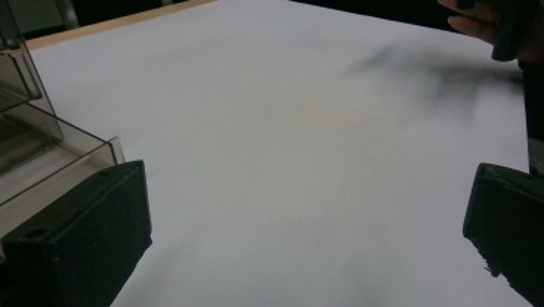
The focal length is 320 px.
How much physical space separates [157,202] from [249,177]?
6.1 cm

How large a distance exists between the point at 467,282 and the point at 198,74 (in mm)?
301

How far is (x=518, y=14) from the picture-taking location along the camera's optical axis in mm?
302

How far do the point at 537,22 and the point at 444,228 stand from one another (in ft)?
0.93

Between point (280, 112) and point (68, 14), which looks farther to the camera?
point (68, 14)

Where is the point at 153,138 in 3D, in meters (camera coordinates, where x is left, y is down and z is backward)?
(0.093, -0.012, -0.252)

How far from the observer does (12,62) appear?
197mm

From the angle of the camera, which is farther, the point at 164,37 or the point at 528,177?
the point at 164,37

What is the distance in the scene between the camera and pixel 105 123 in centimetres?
26.5

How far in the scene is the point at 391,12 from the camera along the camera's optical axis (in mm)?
658

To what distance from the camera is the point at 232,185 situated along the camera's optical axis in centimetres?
21.4

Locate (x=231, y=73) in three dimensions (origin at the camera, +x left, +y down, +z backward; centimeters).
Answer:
(4.5, -8.8, -35.6)

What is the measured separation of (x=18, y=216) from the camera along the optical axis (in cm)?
15.8

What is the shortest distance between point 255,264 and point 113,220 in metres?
0.11

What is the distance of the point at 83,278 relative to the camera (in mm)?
62

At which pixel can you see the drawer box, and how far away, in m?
(8, 132), 0.220 m

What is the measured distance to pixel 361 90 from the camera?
1.105 feet

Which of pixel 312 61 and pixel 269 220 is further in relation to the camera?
pixel 312 61
